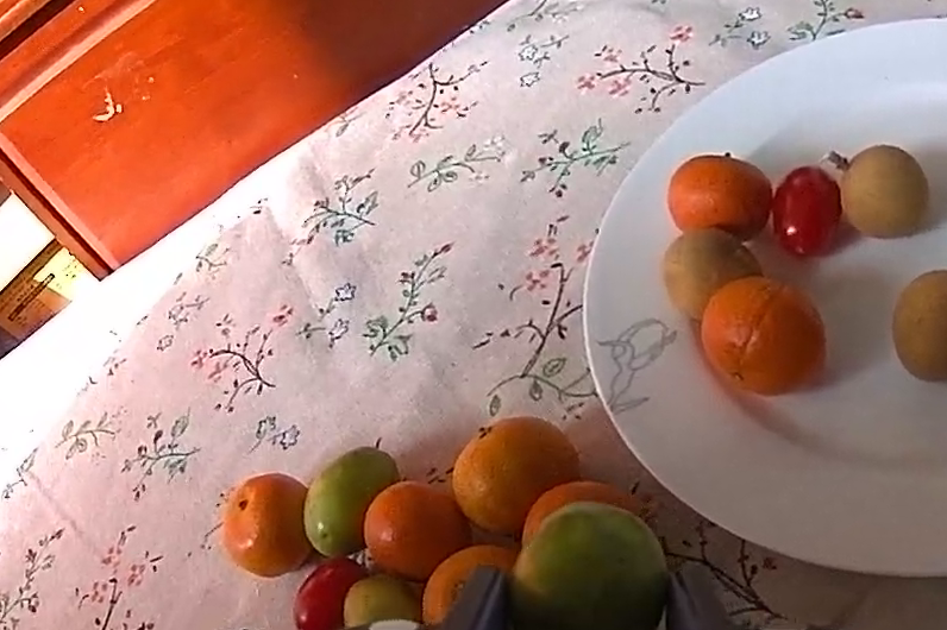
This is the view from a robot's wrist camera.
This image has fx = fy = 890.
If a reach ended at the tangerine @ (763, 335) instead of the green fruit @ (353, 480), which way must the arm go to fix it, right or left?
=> Left.
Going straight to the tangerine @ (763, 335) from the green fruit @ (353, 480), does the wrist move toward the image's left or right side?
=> Right.
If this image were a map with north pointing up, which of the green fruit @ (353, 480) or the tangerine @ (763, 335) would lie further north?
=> The tangerine.
